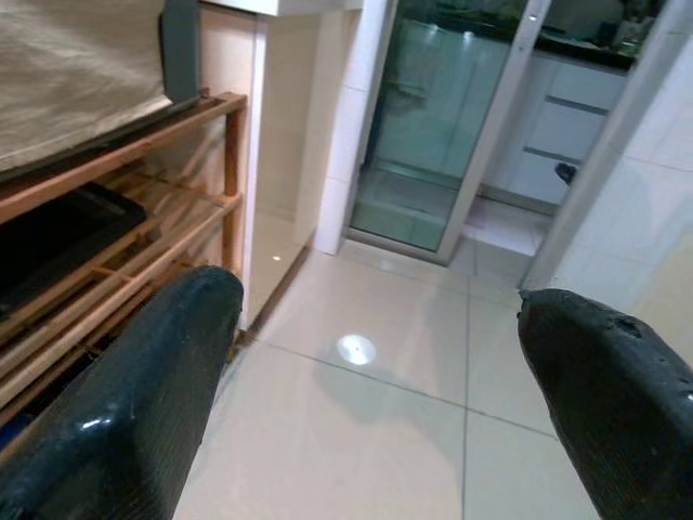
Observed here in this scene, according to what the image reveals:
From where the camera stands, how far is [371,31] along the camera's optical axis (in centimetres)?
106.0

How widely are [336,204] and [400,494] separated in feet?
2.549

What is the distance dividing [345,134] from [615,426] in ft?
3.856

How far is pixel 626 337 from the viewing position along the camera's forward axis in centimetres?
7.2

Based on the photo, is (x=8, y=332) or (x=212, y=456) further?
(x=212, y=456)

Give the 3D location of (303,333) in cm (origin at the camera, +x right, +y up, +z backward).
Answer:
(-10.7, -19.5, -111.0)

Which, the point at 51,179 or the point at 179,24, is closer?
the point at 51,179

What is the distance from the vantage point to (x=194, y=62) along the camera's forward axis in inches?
22.62

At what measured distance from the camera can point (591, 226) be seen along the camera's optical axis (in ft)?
3.764

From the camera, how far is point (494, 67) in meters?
1.184

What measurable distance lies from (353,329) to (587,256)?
67.1 cm

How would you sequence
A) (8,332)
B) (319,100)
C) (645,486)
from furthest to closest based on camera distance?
(319,100) > (8,332) > (645,486)

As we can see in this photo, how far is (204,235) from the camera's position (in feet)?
2.517

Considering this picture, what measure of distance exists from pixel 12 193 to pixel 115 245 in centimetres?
25.4

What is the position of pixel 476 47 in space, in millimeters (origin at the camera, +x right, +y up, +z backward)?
(355, 566, -1172)

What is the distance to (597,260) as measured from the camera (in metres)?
1.185

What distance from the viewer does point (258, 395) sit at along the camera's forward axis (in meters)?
0.942

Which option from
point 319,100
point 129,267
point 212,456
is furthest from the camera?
point 319,100

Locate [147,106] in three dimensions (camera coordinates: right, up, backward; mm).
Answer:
(-229, 173, -502)

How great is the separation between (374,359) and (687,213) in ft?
2.800

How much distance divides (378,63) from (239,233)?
60.4cm

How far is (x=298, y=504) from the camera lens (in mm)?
788

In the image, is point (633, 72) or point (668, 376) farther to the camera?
point (633, 72)
